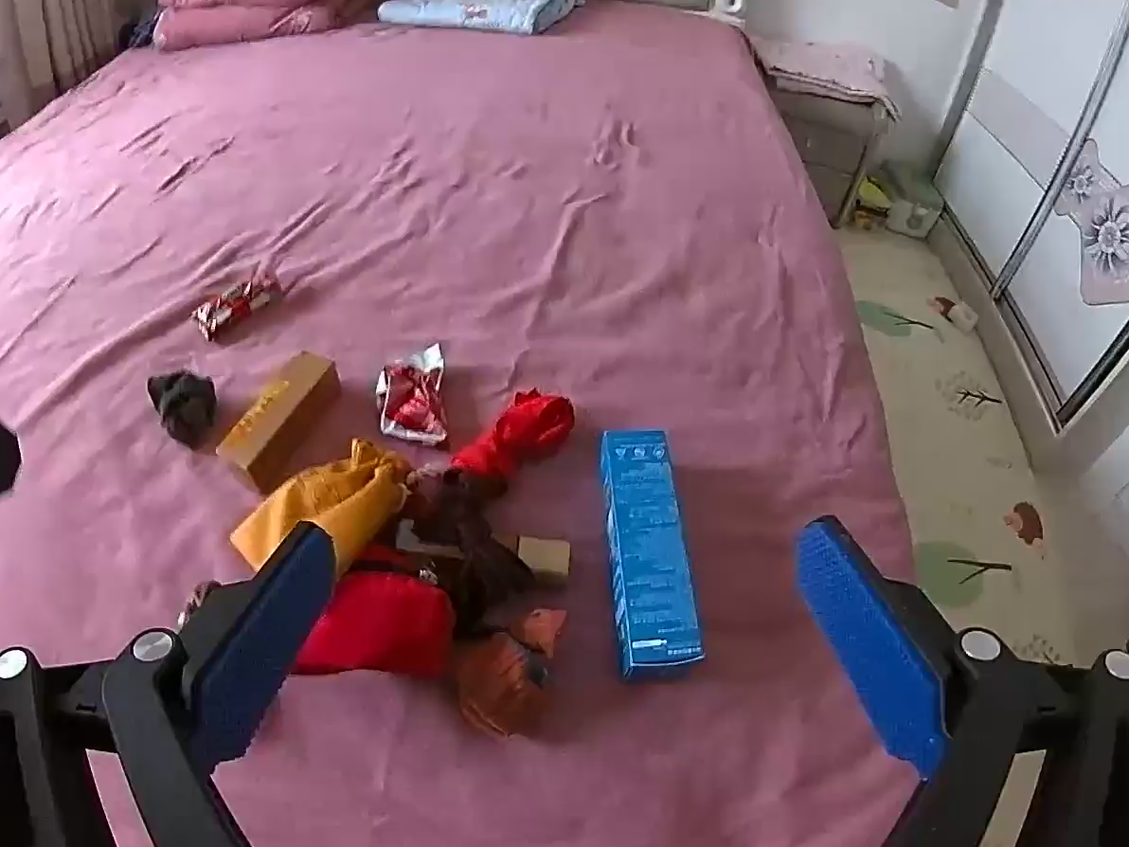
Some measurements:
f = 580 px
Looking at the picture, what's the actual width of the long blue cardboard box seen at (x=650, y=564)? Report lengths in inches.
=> It's about 1.9 in across.
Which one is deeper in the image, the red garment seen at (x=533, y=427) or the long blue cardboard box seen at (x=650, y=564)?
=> The red garment is further.
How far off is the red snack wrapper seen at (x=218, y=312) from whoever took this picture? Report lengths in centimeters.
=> The red snack wrapper seen at (x=218, y=312) sits about 51.0 cm away.
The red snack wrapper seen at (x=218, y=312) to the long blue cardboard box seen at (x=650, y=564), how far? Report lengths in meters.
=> Around 0.469 m.
